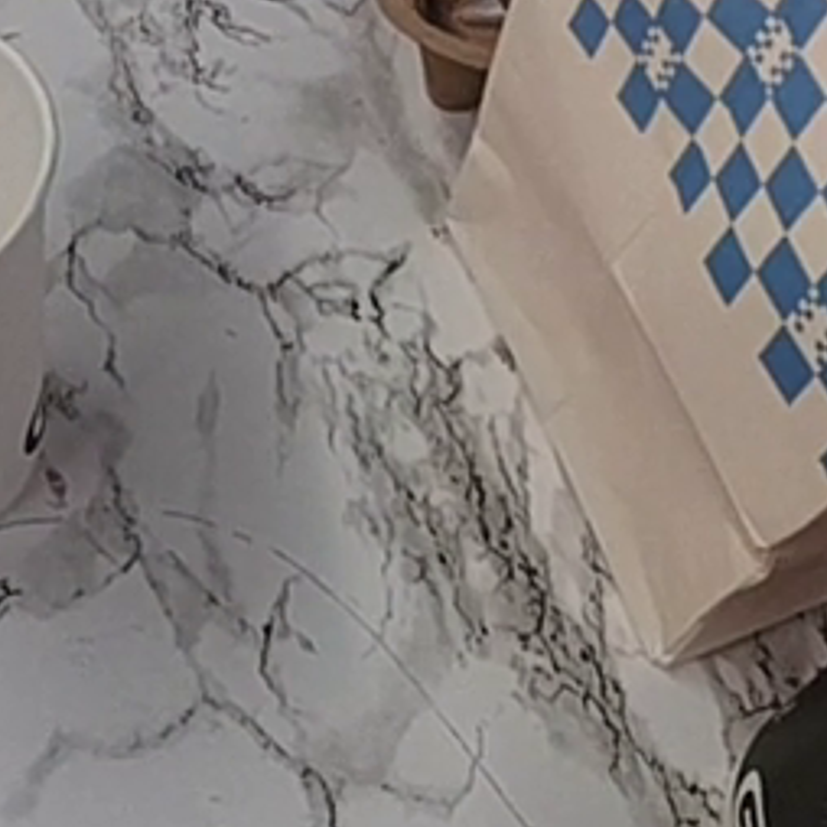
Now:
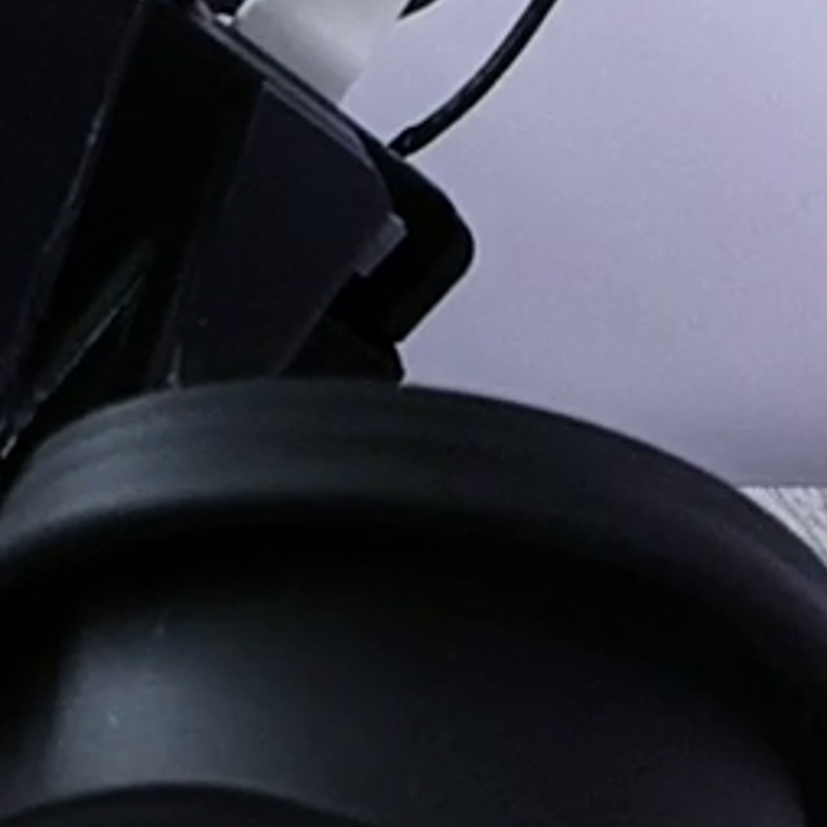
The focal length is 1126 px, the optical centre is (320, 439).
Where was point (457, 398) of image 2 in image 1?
moved
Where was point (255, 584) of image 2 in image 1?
moved
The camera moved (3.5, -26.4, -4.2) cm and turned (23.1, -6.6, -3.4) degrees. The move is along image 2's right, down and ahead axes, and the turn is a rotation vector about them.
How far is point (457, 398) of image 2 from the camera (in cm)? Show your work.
In image 1: it moved, so can't triangulate
Estimated depth ≈ 6.7 cm
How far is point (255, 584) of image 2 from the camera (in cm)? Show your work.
In image 1: it moved, so can't triangulate
Estimated depth ≈ 6.5 cm
